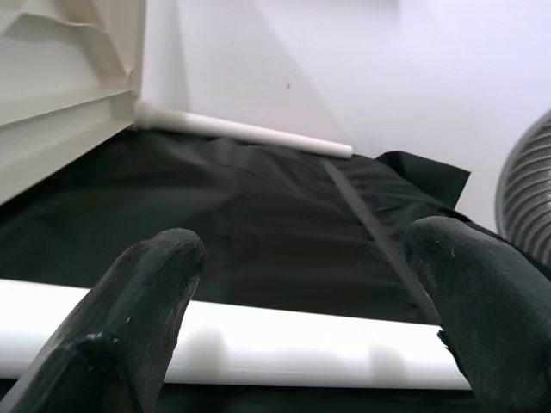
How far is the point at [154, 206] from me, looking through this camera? About 28.9 cm
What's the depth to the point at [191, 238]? About 9.5 cm
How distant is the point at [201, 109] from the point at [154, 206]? About 38.3 cm
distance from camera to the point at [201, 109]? About 63.1 cm
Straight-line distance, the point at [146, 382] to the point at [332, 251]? About 22.4 cm
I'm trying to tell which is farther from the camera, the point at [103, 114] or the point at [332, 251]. The point at [103, 114]
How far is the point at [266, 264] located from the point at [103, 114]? About 35.4 cm
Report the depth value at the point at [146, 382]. About 6.8 cm
